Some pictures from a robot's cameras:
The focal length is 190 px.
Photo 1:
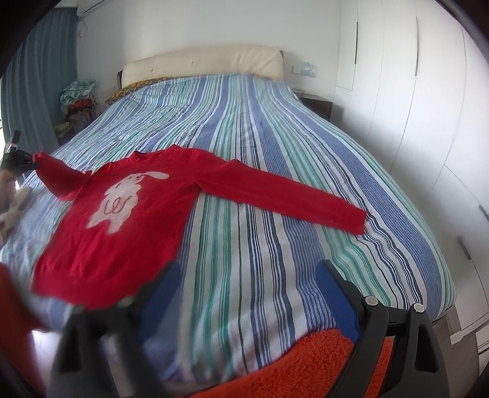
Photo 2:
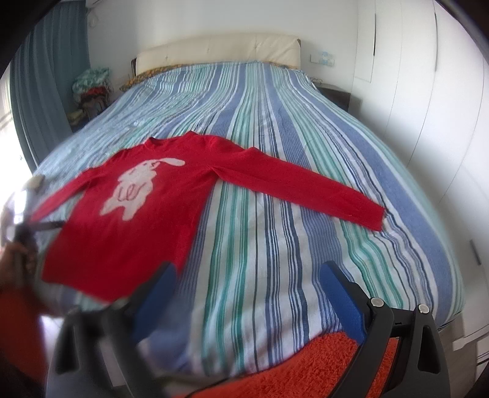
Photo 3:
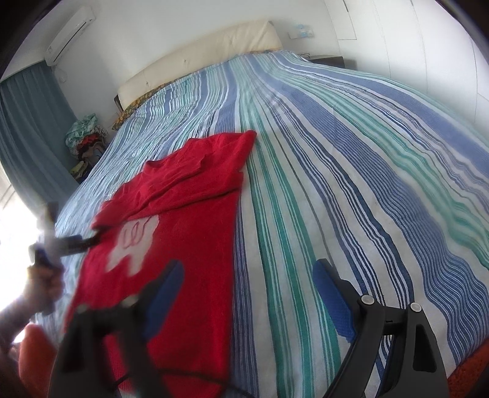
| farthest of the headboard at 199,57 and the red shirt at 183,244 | The headboard. |
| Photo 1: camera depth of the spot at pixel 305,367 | 12.0 cm. |
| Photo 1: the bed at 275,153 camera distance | 48.9 cm. |
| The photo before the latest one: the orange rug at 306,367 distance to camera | 12.0 cm. |
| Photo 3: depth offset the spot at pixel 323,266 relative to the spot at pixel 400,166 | -7.5 cm. |
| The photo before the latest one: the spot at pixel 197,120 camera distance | 62.3 cm. |
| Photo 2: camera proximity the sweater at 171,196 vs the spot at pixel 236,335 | The spot at pixel 236,335. |
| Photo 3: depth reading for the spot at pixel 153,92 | 129.7 cm. |
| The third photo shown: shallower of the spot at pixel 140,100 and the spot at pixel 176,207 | The spot at pixel 176,207. |
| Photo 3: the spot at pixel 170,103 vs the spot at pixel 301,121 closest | The spot at pixel 301,121. |
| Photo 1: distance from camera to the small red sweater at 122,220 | 30.5 cm. |
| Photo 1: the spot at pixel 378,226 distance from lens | 28.9 cm. |
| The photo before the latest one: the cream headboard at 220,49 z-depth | 121.4 cm. |
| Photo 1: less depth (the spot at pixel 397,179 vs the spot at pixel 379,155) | The spot at pixel 397,179. |
